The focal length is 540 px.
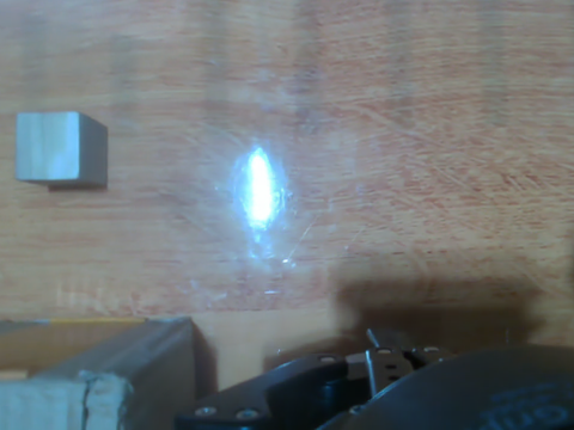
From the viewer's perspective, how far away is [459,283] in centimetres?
25.8

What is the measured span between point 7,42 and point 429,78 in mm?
209

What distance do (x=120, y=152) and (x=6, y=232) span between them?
0.067 metres

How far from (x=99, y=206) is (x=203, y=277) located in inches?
2.43

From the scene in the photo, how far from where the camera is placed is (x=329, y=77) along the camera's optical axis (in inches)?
10.46

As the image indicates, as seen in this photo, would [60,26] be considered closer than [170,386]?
No

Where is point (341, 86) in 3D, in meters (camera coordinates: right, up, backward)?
(0.027, 0.063, -0.265)

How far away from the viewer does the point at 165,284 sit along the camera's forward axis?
0.263 meters

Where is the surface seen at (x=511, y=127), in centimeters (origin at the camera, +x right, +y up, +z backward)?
(10.9, 4.3, -26.2)

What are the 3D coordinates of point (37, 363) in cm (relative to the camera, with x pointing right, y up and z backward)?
(-7.8, -4.6, -17.0)

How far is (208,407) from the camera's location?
11.0 centimetres

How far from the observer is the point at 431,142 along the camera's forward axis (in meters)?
0.262

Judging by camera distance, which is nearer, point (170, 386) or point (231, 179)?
point (170, 386)

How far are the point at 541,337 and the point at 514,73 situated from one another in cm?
12.8

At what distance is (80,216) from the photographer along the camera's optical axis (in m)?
0.266

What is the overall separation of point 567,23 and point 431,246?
12.8 cm

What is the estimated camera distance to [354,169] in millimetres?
263

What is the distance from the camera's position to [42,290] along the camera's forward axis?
265 mm

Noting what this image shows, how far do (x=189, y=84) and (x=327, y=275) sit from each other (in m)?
0.116

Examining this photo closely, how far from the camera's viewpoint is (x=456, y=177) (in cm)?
26.1

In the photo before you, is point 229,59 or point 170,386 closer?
point 170,386
